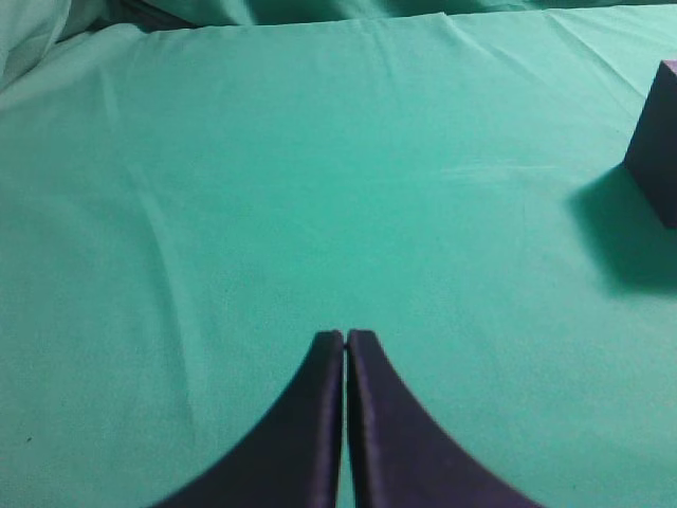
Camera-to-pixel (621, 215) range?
13.6 inches
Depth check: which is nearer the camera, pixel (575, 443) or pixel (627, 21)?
Pixel (575, 443)
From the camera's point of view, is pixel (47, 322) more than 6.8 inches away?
Yes
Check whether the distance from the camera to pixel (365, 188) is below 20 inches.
Yes
